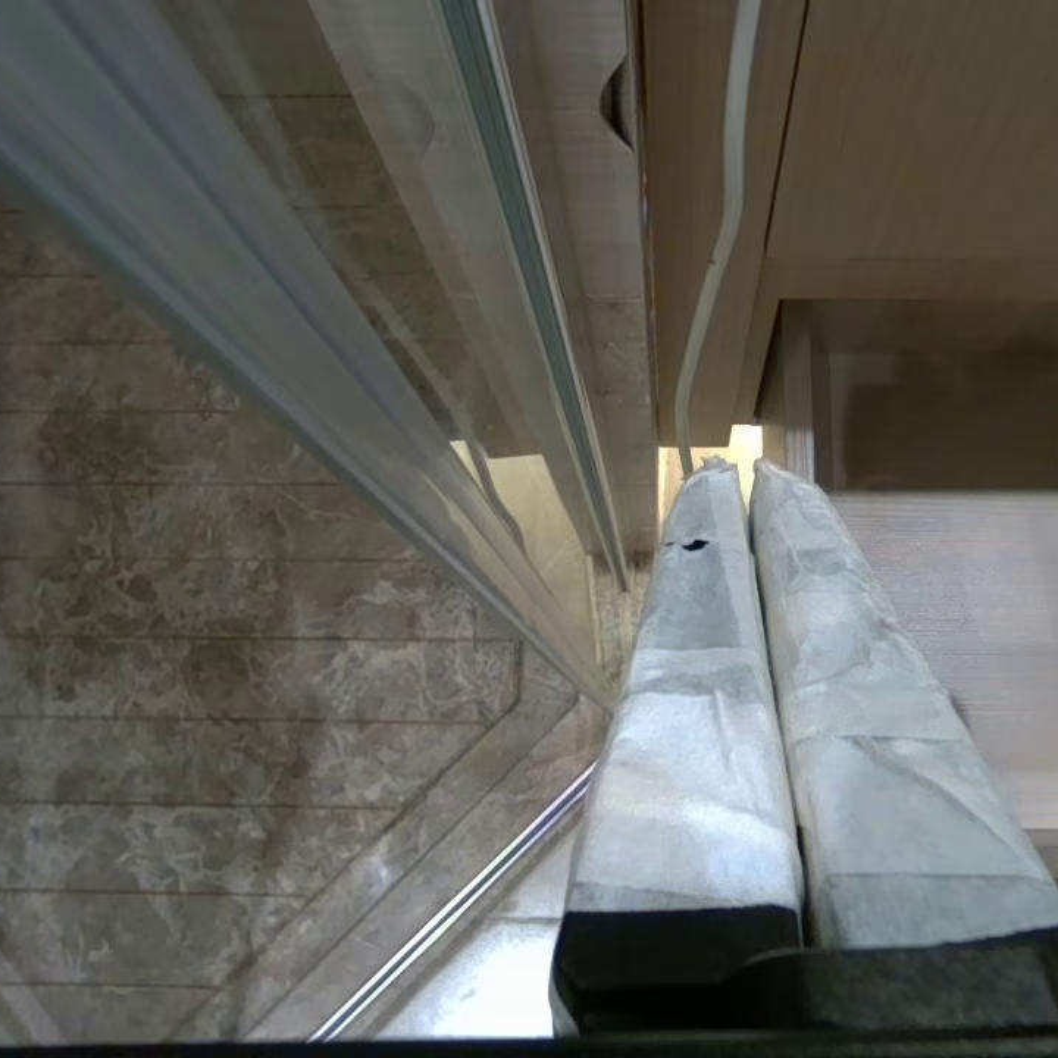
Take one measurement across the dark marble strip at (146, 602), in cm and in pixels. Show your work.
Real span: about 6.5 cm
Edges: (146, 560), (146, 635)
Apparent span = 635 - 560 = 75 px
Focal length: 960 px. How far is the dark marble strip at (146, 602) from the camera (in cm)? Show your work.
Distance from the camera = focal length * real span / apparent span = 960 * 6.5 / 75 = 83.2 cm
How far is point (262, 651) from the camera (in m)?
0.823
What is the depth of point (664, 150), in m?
0.372
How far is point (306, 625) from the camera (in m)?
0.831
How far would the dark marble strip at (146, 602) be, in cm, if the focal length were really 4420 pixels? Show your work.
Distance from the camera = focal length * real span / apparent span = 4420 * 6.5 / 75 = 383.1 cm
